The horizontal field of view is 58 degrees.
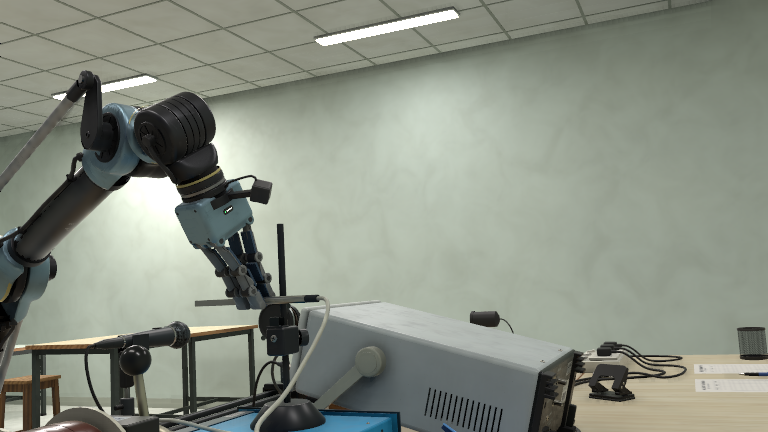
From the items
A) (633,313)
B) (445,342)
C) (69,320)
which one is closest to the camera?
(445,342)

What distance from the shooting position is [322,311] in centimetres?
119.6

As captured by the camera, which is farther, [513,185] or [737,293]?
[513,185]

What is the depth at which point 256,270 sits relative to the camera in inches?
37.98

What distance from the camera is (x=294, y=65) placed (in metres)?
6.49

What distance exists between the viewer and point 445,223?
6.23 m

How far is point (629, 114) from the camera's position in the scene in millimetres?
5669

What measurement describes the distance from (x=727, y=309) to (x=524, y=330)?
1.57 metres

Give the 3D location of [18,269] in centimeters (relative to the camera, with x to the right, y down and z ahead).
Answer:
(-59.9, 8.8, 113.9)

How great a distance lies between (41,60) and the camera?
599.7 centimetres

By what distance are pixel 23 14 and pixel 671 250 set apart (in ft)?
17.02

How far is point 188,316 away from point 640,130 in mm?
4785

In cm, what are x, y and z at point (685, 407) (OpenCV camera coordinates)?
(65.5, 41.6, 150.8)

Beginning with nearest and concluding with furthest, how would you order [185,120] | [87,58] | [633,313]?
[185,120] < [633,313] < [87,58]

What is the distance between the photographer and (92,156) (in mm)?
951

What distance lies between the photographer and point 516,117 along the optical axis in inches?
237.87

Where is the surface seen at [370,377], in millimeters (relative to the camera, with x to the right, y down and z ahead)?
(-22, 264, 1137)

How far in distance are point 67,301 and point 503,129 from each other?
210.78 inches

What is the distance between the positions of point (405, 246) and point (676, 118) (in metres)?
2.52

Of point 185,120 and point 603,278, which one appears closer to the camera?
point 185,120

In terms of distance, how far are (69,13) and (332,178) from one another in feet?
8.82

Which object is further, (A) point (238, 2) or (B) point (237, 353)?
(B) point (237, 353)

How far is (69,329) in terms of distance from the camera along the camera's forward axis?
795.3cm
